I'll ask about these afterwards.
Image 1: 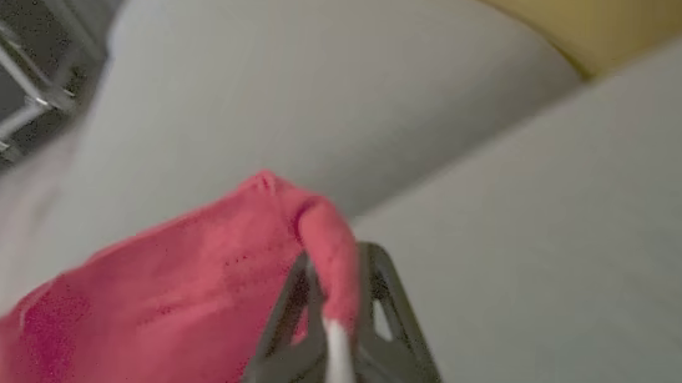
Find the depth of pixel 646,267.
About 23.4 cm from the camera.
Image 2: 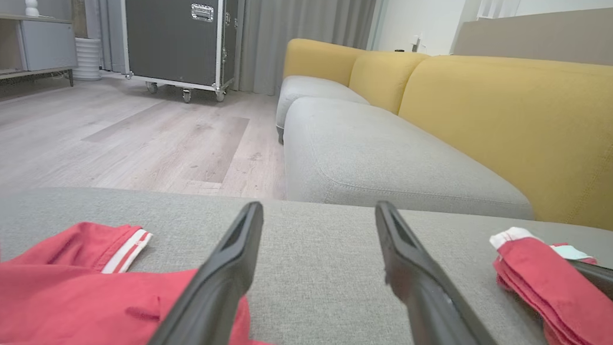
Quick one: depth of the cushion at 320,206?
I'd say 40.6 cm.
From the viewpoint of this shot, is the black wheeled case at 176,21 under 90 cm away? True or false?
False
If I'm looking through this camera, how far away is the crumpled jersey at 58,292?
Close to 17.4 cm.
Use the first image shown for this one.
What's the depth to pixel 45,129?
The camera is 271.6 cm from pixel 45,129.
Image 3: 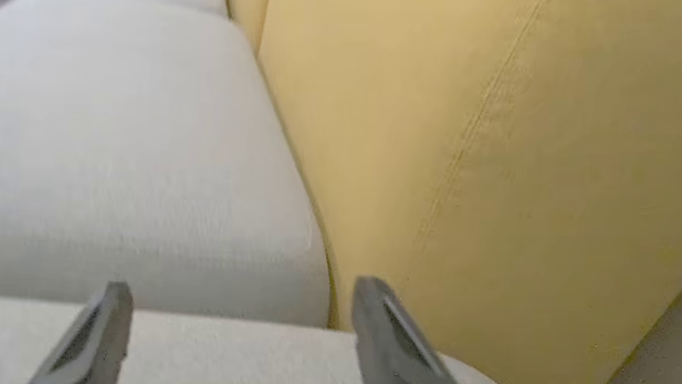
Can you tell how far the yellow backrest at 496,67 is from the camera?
Somewhere near 45.2 cm.
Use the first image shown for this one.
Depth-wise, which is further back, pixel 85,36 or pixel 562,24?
Pixel 85,36, it's more distant.
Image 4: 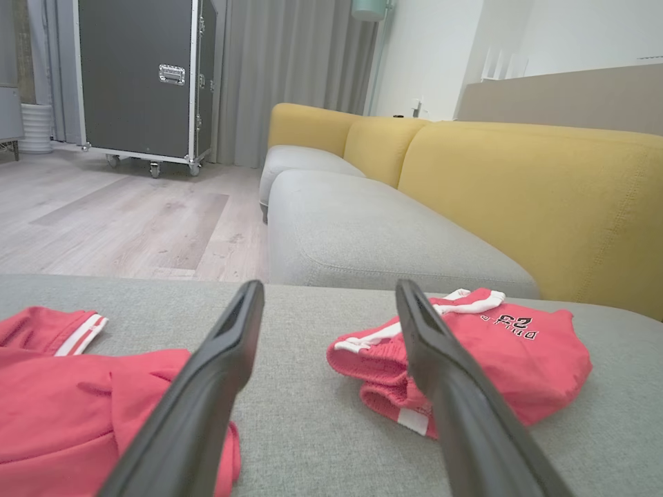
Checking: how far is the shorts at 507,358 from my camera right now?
I'd estimate 24.6 cm.
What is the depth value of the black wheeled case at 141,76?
I'd say 214.9 cm.
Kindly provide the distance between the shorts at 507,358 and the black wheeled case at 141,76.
Straight line: 260.8 cm.
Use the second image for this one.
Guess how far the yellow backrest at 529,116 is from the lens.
It's roughly 77.5 cm from the lens.
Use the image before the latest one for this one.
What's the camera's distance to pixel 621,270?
Looks like 53.9 cm.
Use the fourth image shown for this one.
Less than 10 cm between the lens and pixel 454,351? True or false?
True
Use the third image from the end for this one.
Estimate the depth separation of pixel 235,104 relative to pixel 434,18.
Approximately 75.4 cm.
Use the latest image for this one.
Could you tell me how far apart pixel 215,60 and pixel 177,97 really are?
They're about 115.6 cm apart.
